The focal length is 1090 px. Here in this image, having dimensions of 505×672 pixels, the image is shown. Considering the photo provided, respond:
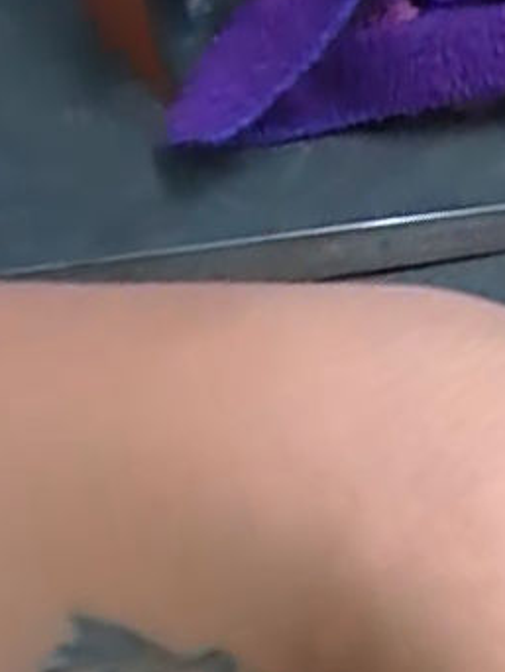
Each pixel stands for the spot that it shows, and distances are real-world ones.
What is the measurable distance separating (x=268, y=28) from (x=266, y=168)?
43mm

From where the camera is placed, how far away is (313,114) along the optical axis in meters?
0.348

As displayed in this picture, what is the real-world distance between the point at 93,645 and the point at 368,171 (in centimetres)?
22.5

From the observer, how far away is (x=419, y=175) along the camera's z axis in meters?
0.343

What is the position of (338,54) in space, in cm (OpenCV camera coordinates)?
(2.7, -8.6, 33.6)

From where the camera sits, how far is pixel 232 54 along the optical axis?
0.350 meters

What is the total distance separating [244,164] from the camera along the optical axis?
345 millimetres

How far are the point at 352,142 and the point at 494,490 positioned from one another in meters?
0.240

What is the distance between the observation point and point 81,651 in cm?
15.0

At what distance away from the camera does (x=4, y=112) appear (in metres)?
0.371

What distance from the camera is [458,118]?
346 mm

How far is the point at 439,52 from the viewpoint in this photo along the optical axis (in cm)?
34.5

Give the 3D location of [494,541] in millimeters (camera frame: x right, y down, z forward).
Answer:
(27, 23, 120)

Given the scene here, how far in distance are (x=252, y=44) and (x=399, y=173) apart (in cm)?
6.1

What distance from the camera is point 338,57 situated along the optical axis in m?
0.336

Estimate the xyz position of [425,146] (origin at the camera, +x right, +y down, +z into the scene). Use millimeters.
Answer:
(55, -60, 345)

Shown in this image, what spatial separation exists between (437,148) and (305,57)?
0.051 metres
